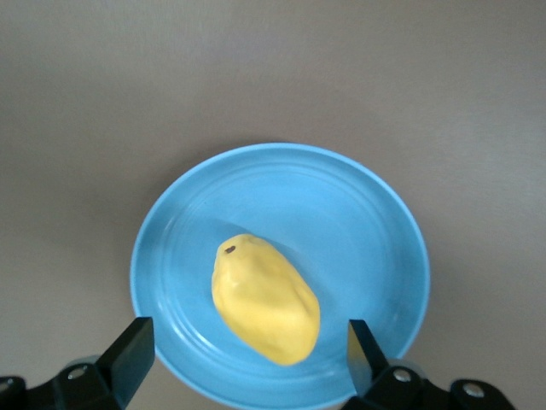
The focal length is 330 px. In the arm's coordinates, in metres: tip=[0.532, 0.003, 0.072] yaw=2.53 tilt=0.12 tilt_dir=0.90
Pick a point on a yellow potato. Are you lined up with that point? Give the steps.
Yellow potato: at (264, 301)
Spot straight below the gripper: (255, 307)
Offset right in the picture ~ 0.005 m
Offset up in the picture ~ 0.003 m
Picture right, in the arm's axes = (cos(yaw), sin(yaw)) = (cos(2.53), sin(2.53)) = (-0.819, 0.574)
Picture up, in the arm's axes = (-sin(yaw), cos(yaw)) = (-0.574, -0.819)
Move = offset right * picture right + offset up * picture up = 0.005 * (-0.819, 0.574) + 0.003 * (-0.574, -0.819) = (-0.006, 0.000) m
New position = tip + move = (0.532, 0.003) + (-0.006, 0.000) = (0.526, 0.003) m
Distance to move = sqrt((-0.006)**2 + 0.000**2) = 0.006 m
Lined up (within 0.02 m)? 0.006 < 0.02, so yes
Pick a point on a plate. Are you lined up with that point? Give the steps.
Plate: at (344, 228)
Spot straight below the gripper: (255, 307)
Offset right in the picture ~ 0.058 m
Offset up in the picture ~ 0.030 m
Picture right, in the arm's axes = (cos(yaw), sin(yaw)) = (cos(2.53), sin(2.53)) = (-0.819, 0.574)
Picture up, in the arm's axes = (-sin(yaw), cos(yaw)) = (-0.574, -0.819)
Move = offset right * picture right + offset up * picture up = 0.058 * (-0.819, 0.574) + 0.030 * (-0.574, -0.819) = (-0.065, 0.009) m
New position = tip + move = (0.532, 0.003) + (-0.065, 0.009) = (0.467, 0.012) m
Distance to move = sqrt((-0.065)**2 + 0.009**2) = 0.066 m
Lined up (within 0.02 m)? 0.066 >= 0.02, so no
